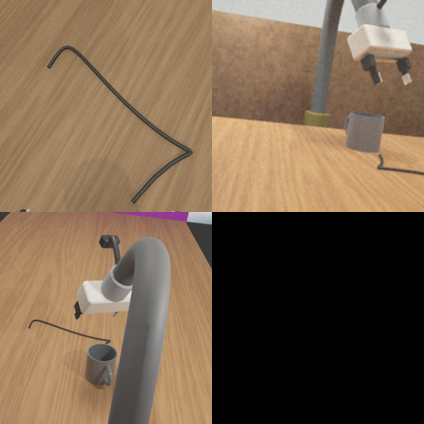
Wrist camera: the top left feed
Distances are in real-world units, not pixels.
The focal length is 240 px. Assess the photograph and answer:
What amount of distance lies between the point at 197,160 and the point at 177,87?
0.357 feet

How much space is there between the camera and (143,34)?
38.8 centimetres

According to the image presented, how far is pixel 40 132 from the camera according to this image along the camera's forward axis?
350 millimetres

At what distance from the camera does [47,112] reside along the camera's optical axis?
14.17 inches

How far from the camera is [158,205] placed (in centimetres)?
29.7

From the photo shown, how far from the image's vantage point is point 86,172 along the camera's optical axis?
1.056 feet

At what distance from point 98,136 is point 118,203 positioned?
9.3 cm

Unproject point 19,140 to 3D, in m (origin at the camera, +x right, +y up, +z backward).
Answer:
(-0.127, -0.050, -0.350)

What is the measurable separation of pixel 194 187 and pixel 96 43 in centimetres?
26.2

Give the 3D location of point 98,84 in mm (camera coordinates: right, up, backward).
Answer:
(-12, 33, -366)

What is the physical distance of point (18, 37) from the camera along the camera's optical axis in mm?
416

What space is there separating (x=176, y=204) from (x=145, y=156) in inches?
2.76

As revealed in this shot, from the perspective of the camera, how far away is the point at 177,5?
1.314 feet

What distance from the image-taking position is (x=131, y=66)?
37.0 centimetres

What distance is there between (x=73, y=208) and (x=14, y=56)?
262 mm

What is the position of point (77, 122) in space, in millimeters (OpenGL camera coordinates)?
(-41, -24, -349)

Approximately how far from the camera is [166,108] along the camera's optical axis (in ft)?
1.115
